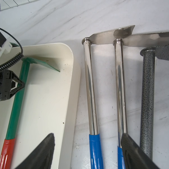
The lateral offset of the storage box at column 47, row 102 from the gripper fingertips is 12.8 cm to the left.
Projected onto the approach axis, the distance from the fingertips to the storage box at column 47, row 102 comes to 17.5 cm.
